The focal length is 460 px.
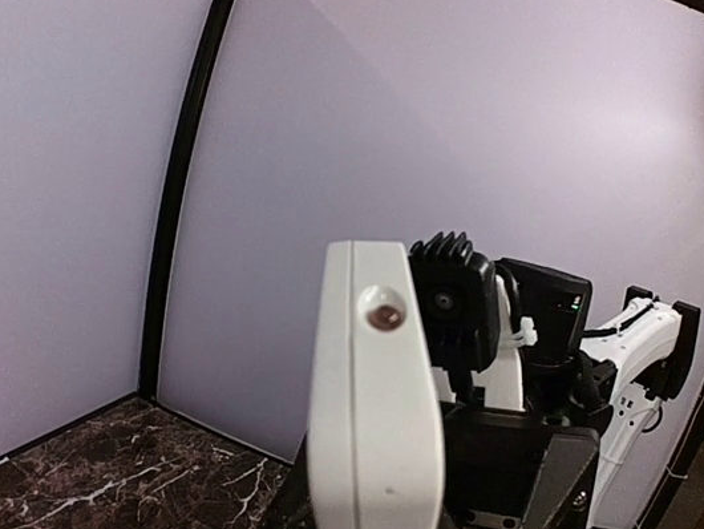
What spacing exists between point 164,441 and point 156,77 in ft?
2.047

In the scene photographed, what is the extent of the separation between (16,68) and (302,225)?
1.681 ft

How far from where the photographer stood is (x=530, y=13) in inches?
24.50

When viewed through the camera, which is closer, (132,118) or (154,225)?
(132,118)

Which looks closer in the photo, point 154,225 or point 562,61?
point 562,61

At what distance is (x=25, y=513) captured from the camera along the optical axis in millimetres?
423

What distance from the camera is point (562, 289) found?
0.782ft

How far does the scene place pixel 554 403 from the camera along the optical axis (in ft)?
0.899

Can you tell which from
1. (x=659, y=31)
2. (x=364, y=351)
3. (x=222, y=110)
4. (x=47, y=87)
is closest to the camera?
(x=364, y=351)

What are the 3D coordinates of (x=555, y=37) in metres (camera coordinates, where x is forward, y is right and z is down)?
(0.615, 0.321, -0.363)

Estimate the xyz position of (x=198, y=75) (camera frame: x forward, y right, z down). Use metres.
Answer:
(0.784, -0.293, -0.359)

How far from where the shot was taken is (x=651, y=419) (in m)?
0.457

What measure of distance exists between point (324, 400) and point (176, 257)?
0.862 meters

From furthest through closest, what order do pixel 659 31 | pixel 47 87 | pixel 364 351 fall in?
1. pixel 659 31
2. pixel 47 87
3. pixel 364 351

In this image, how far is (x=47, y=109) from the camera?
1.671 ft

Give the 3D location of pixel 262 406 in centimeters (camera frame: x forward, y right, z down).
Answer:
(81.8, -16.9, 26.4)

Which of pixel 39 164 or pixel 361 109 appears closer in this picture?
pixel 39 164

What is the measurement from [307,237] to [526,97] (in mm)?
424

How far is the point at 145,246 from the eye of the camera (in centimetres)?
80.2

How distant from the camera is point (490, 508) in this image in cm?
17.8

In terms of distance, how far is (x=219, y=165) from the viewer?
2.643 ft

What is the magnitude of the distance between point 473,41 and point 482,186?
23.9 cm

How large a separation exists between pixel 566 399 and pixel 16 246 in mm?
668
